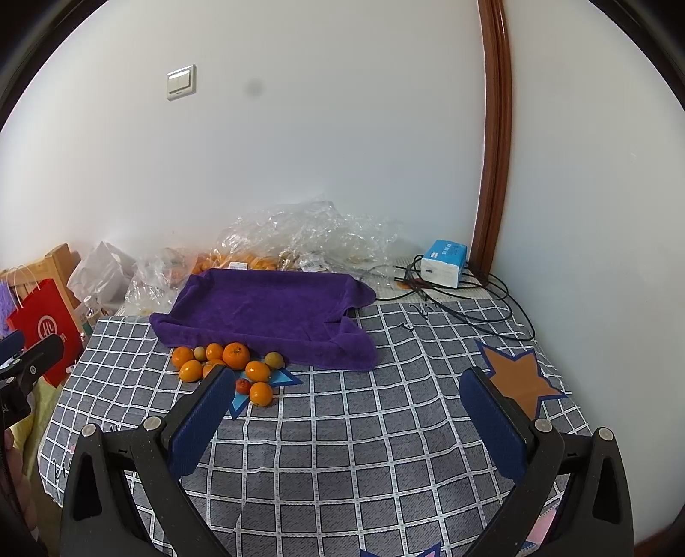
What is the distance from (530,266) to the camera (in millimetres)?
496

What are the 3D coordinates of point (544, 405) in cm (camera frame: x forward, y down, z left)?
(28.5, 17.0, -29.5)

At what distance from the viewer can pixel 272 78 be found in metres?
0.451

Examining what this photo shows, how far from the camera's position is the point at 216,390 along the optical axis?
0.090 m

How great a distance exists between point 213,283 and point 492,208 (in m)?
0.722

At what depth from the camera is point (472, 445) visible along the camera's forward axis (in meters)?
0.252

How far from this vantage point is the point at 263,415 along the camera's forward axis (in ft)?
1.001

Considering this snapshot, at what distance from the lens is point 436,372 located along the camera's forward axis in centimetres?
35.5

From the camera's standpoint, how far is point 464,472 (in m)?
0.226

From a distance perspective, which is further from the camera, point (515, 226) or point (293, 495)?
point (515, 226)

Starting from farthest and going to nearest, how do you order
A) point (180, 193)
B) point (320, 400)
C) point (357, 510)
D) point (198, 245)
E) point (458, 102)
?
point (198, 245) > point (180, 193) > point (458, 102) > point (320, 400) > point (357, 510)

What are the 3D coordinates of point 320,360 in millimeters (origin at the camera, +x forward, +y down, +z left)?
(376, 101, 40)

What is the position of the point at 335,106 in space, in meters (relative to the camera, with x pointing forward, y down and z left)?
(0.506, -0.431, 0.029)

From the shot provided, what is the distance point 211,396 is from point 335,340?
0.958 feet

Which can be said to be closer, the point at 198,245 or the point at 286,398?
the point at 286,398

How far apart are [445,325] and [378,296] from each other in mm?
150

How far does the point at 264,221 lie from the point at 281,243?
2.67 inches

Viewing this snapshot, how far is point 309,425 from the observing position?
295 millimetres

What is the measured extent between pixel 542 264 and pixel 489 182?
0.849 feet

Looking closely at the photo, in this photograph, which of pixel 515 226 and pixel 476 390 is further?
pixel 515 226

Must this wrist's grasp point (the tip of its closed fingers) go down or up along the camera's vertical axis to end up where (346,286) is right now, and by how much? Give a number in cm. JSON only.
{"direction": "up", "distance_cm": 4.7}

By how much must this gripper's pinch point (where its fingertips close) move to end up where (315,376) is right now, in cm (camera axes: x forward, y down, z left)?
(23.6, 8.5, 4.6)

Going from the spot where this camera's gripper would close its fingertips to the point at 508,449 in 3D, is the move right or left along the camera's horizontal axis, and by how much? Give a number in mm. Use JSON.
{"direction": "right", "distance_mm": 50}

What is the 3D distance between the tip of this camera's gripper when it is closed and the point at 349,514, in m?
0.207

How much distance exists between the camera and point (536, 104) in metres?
0.354

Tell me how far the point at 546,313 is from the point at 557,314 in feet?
0.116

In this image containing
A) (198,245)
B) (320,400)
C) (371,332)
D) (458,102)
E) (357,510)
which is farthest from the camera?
(198,245)
